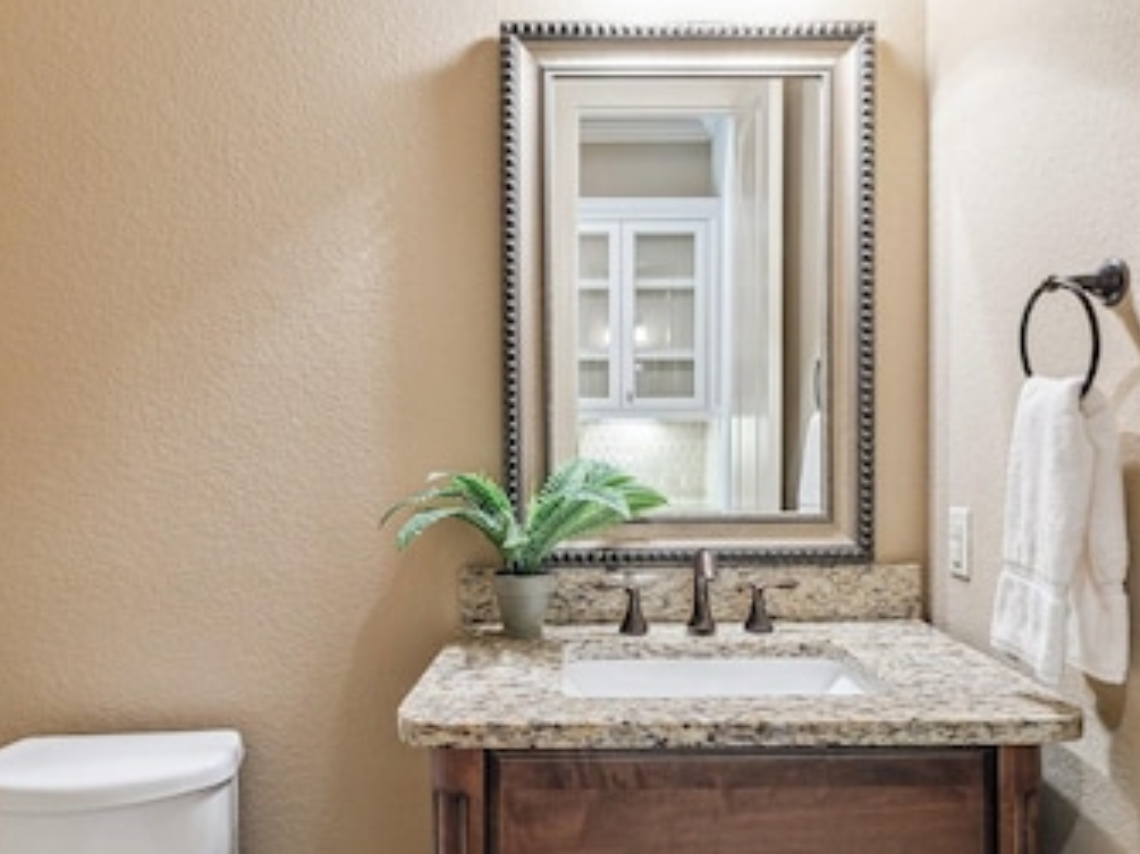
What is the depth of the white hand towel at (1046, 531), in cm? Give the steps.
Edge pixels: (1062, 377), (1032, 675)
Physical size ≈ 35.3 cm
Size in pixels = √((1062 − 1032)² + (675 − 377)²) = 300 px
Focal length ≈ 960 px
Distance from the camera = focal length × physical size / size in pixels = 960 × 35.3 / 300 = 113.0 cm
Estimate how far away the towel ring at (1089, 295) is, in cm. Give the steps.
Edge pixels: (1127, 266), (1080, 393)
Physical size ≈ 16.0 cm
Size in pixels = √((1127 − 1080)² + (393 − 266)²) = 135 px
Distance from the camera = focal length × physical size / size in pixels = 960 × 16.0 / 135 = 113.8 cm
